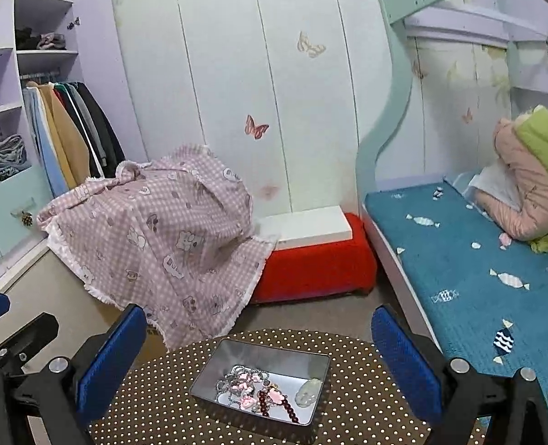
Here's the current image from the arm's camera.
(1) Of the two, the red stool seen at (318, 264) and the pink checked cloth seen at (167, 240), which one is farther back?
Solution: red stool
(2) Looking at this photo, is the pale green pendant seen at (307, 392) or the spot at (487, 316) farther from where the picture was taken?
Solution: spot at (487, 316)
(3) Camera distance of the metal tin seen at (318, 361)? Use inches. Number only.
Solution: 11.9
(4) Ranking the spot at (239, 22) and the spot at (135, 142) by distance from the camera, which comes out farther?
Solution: spot at (135, 142)
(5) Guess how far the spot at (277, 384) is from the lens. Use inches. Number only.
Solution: 13.1
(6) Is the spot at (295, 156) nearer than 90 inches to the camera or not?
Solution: yes
